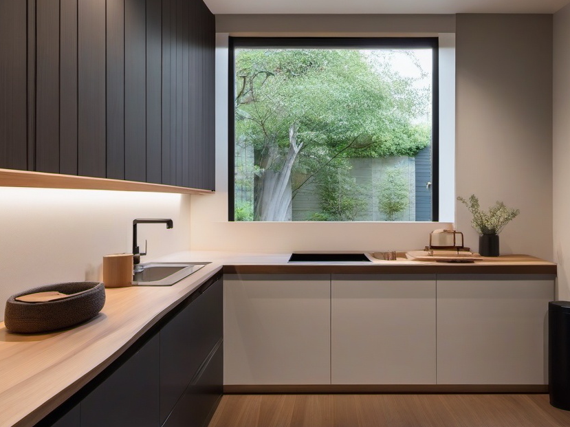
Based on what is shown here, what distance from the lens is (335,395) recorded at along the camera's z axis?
2761 millimetres

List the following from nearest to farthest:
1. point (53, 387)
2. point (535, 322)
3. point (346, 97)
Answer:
point (53, 387)
point (535, 322)
point (346, 97)

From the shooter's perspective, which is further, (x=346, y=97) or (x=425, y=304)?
(x=346, y=97)

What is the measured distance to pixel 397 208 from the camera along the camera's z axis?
3424mm

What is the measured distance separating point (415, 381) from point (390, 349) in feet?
0.88

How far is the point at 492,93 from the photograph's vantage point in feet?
10.3

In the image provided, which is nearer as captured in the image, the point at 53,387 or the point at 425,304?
the point at 53,387

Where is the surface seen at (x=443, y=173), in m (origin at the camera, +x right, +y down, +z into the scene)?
(1.26, -0.32, 3.34)

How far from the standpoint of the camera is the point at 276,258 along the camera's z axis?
3029 mm

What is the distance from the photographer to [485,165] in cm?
315

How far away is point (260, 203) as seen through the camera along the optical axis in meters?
3.50

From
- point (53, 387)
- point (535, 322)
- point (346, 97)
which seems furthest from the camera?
point (346, 97)

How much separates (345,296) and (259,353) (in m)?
0.66

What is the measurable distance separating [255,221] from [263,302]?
84 centimetres

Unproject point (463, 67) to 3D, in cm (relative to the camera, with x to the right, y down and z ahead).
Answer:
(136, -111, 315)

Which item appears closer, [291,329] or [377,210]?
[291,329]

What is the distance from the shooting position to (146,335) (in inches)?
59.2

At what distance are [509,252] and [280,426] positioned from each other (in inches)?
81.2

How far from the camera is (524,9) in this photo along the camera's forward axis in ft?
9.88

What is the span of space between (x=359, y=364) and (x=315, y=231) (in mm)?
1028

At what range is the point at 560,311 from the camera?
2502mm

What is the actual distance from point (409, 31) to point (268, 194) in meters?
1.67

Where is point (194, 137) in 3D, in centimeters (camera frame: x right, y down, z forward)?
(-59, -50, 282)
